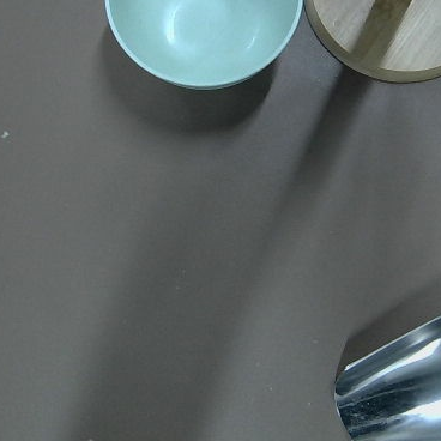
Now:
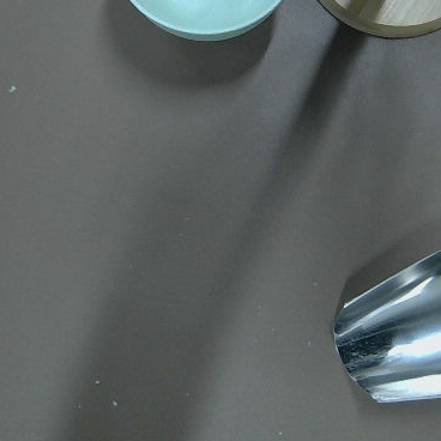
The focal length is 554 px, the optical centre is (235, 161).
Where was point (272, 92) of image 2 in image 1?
[273, 140]
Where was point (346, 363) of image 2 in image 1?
[348, 425]
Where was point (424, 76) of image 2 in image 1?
[431, 123]
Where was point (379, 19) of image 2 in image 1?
[384, 64]
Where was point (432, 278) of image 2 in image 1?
[439, 340]
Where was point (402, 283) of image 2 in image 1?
[408, 344]
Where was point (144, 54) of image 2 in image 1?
[140, 99]
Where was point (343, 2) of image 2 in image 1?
[347, 46]
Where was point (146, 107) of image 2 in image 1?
[142, 154]
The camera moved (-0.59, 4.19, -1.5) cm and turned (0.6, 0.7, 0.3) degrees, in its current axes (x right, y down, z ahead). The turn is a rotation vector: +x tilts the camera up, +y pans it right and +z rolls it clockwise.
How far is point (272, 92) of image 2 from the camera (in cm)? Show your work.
Match in image 1: (273, 140)
Lens distortion: small
With the camera's turn undone = (273, 140) rotated by (-0.6, -0.7, -0.3) degrees = (266, 146)
Disparity in y = 146 − 92 = 54 px
Pixels from centre = 146 − 161 = -15 px
Depth = (focal length × move down − pixels from centre × move ahead) ÷ disparity = (554 × 4.19 − (-15) × (-1.5)) ÷ 54 = (2321.26 − 22.5) ÷ 54 = 2298.76 ÷ 54 = 42.6 cm
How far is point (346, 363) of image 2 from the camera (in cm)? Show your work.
Match in image 1: (348, 425)
Lens distortion: small
With the camera's turn undone = (348, 425) rotated by (-0.6, -0.7, -0.3) degrees = (343, 431)
Disparity in y = 431 − 363 = 68 px
Pixels from centre = 431 − 161 = 270 px
Depth = (focal length × move down − pixels from centre × move ahead) ÷ disparity = (554 × 4.19 − 270 × (-1.5)) ÷ 68 = (2321.26 − (-405)) ÷ 68 = 2726.26 ÷ 68 = 40.1 cm
